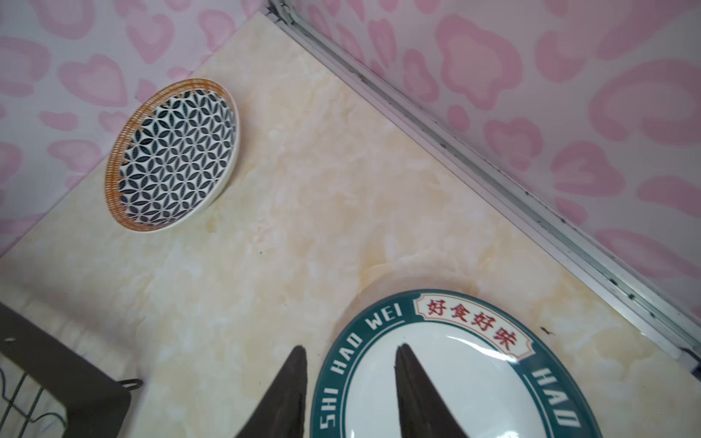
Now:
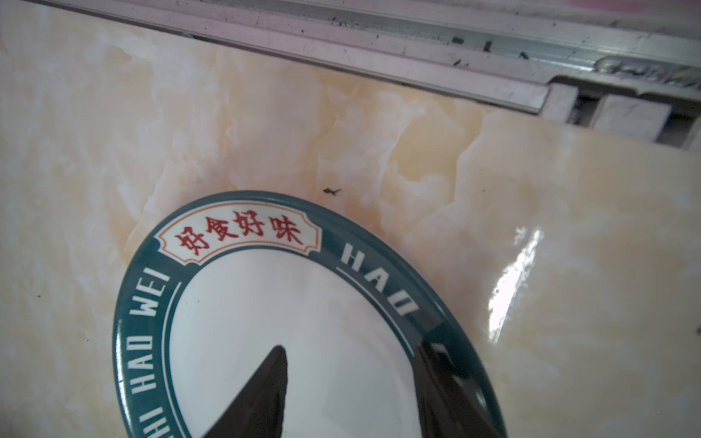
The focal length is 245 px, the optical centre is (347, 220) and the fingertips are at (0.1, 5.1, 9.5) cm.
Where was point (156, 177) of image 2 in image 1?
[420, 248]
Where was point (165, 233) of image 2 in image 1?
[428, 296]
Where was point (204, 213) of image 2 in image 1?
[461, 301]
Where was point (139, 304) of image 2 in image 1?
[373, 318]
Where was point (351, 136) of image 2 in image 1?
[571, 311]
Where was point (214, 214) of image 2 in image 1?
[467, 305]
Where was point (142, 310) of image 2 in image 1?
[371, 322]
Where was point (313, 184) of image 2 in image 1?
[535, 320]
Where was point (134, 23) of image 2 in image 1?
[451, 171]
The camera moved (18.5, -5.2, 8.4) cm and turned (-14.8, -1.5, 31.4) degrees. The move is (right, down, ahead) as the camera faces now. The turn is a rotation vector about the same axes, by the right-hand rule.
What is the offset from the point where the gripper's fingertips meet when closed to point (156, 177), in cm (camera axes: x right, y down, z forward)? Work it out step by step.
Same point in image 1: (420, 248)
Lens distortion: small
Without the rotation = (420, 248) rotated by (14.8, 1.5, -31.4) degrees = (415, 142)
Parallax in x = 415 − 156 = 259 px
Pixels from centre = 415 − 347 = 68 px
Depth = (focal length × move right − pixels from centre × move ahead) ÷ parallax = (245 × 18.5 − 68 × 8.4) ÷ 259 = (4532.5 − 571.2) ÷ 259 = 3961.3 ÷ 259 = 15.3 cm
Right of the camera ≈ -11.9 cm
Down from the camera ≈ -2.5 cm
Offset = (right, down, depth) − fingertips = (-11.9, -2.5, 15.3) − (0.1, 5.1, 9.5) = (-12.0, -7.6, 5.8) cm
Between the fingers? no
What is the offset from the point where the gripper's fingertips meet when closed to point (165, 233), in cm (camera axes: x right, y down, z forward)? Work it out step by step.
Same point in image 1: (428, 296)
Lens distortion: small
Without the rotation = (428, 296) rotated by (14.8, 1.5, -31.4) degrees = (444, 180)
Parallax in x = 444 − 165 = 279 px
Pixels from centre = 444 − 347 = 97 px
Depth = (focal length × move right − pixels from centre × move ahead) ÷ parallax = (245 × 18.5 − 97 × 8.4) ÷ 279 = (4532.5 − 814.8) ÷ 279 = 3717.7 ÷ 279 = 13.3 cm
Right of the camera = (x − centre x) × depth ÷ focal length = (165 − 347) × 13.3 ÷ 245 = -9.9 cm
Down from the camera = (y − centre y) × depth ÷ focal length = (233 − 220) × 13.3 ÷ 245 = 0.7 cm
Offset = (right, down, depth) − fingertips = (-9.9, 0.7, 13.3) − (0.1, 5.1, 9.5) = (-10.0, -4.4, 3.8) cm
Between the fingers? no
